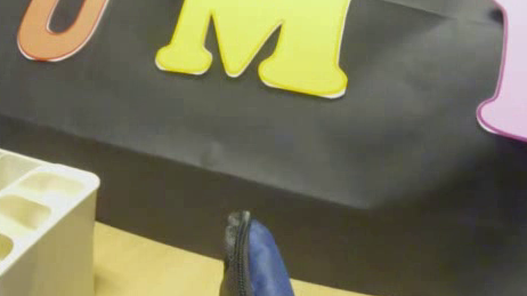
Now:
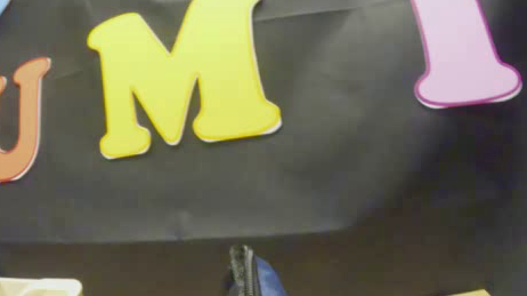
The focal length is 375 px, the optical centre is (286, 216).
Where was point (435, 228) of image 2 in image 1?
[439, 235]
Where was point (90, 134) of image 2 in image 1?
[151, 41]
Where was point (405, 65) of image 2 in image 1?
[476, 84]
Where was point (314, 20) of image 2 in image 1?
[410, 13]
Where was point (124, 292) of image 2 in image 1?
[125, 203]
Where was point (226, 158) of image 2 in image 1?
[279, 106]
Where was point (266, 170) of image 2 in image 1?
[313, 130]
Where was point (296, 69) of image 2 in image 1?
[376, 50]
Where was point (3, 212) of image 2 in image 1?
[27, 88]
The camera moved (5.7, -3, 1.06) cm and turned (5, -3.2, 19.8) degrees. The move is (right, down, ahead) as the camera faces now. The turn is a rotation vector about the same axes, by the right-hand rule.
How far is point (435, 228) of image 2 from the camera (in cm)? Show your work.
Match in image 1: (439, 235)
Lens distortion: too large to triangulate
Depth ≈ 55.0 cm
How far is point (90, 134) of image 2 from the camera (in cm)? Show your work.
Match in image 1: (151, 41)
Lens distortion: too large to triangulate
Depth ≈ 64.1 cm
